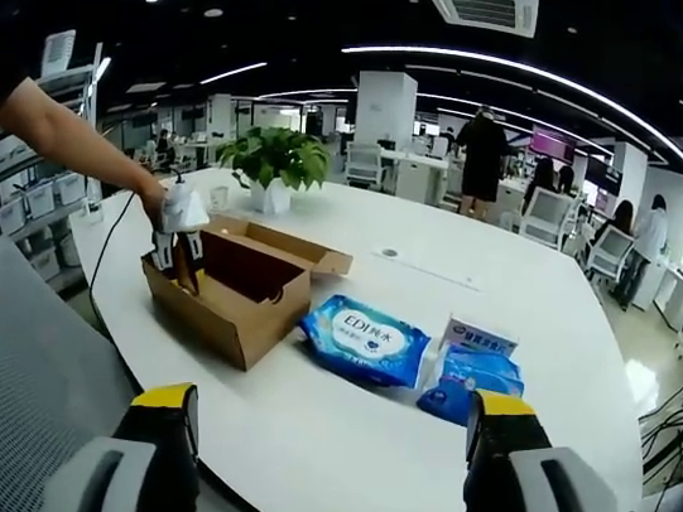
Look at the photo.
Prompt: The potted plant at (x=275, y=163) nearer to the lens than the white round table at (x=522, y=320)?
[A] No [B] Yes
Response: [A]

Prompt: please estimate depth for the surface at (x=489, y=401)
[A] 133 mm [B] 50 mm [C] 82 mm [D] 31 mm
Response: [C]

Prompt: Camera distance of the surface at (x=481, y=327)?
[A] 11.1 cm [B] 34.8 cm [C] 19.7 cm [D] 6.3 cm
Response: [B]

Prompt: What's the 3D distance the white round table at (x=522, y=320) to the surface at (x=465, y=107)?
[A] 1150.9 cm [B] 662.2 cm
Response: [B]

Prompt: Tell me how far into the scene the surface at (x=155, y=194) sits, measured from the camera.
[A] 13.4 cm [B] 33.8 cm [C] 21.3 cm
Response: [B]

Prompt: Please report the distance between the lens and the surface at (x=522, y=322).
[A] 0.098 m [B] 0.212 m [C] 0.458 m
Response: [C]

